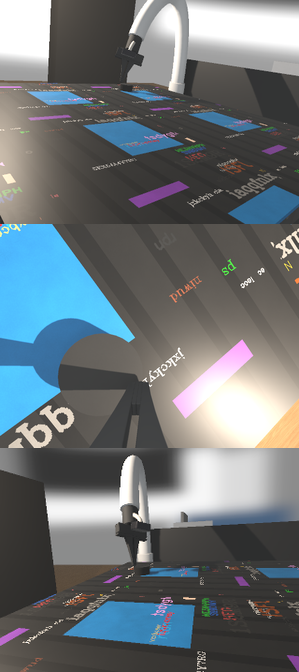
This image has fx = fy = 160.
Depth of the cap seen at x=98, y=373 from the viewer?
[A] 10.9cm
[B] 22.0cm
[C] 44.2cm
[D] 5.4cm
A
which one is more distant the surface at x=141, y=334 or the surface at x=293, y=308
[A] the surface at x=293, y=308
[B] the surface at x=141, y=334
A
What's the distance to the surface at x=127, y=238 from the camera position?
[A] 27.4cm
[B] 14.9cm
B
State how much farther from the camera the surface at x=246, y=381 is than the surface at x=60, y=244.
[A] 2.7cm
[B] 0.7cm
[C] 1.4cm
A
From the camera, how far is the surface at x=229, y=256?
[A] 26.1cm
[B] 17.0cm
B
